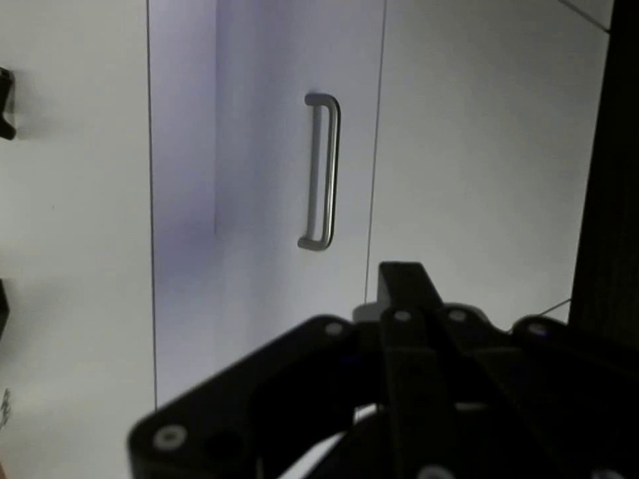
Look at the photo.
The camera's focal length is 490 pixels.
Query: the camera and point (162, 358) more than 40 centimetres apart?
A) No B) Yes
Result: A) No
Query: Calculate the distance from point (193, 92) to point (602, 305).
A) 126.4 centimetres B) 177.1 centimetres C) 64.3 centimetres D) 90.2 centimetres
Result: D) 90.2 centimetres
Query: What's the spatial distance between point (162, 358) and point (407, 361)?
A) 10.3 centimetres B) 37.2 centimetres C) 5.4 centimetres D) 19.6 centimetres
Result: D) 19.6 centimetres
